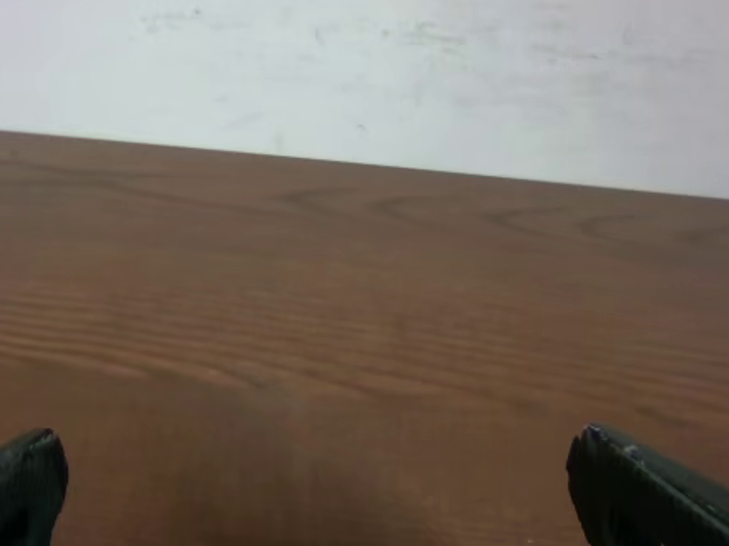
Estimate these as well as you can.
Work out how far the surface at (495, 483) is from the camera's viewpoint.
1. 290 mm 2. 64 mm 3. 136 mm 4. 30 mm
1.
Depth to the surface at (515, 482), please.
1. 425 mm 2. 293 mm
2.
Which of the surface at (638, 327) or the surface at (70, 317) is the shorter distance from the camera?
1. the surface at (638, 327) 2. the surface at (70, 317)
2.
how much deeper in the frame is the surface at (492, 48) than the surface at (218, 397)
1. 83 mm 2. 241 mm 3. 142 mm 4. 49 mm
2.
